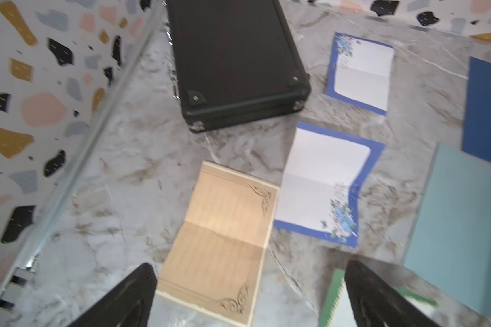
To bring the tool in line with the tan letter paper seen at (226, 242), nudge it left.
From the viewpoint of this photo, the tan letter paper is 286 mm away.
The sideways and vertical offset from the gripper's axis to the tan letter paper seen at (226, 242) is 36 mm to the left and 141 mm down.
